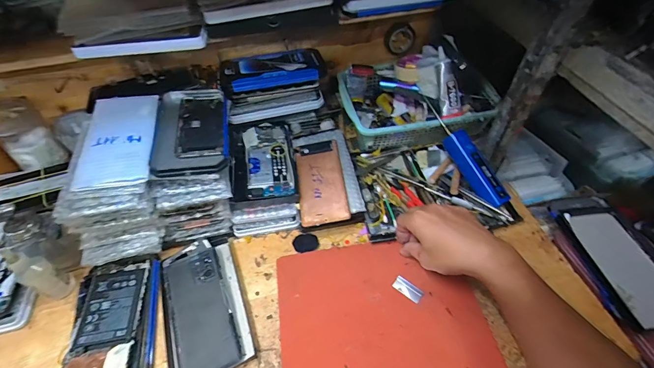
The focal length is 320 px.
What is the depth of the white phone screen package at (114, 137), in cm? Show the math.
Edge pixels: (114, 97), (114, 187)
Actual size ≈ 12.0 cm
Apparent size = 187 - 97 = 90 px
Depth = focal length × actual size / apparent size = 320 × 12.0 / 90 = 42.7 cm
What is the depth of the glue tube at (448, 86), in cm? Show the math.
Edge pixels: (441, 46), (445, 118)
Actual size ≈ 12.7 cm
Apparent size = √((445 - 441)² + (118 - 46)²) = 72 px
Depth = focal length × actual size / apparent size = 320 × 12.7 / 72 = 56.4 cm
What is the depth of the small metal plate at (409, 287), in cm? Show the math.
Edge pixels: (395, 280), (421, 298)
Actual size ≈ 4.3 cm
Apparent size = √((421 - 395)² + (298 - 280)²) = 32 px
Depth = focal length × actual size / apparent size = 320 × 4.3 / 32 = 43.0 cm
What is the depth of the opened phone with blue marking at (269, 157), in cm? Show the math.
Edge pixels: (265, 124), (272, 197)
Actual size ≈ 12.4 cm
Apparent size = √((272 - 265)² + (197 - 124)²) = 73 px
Depth = focal length × actual size / apparent size = 320 × 12.4 / 73 = 54.4 cm
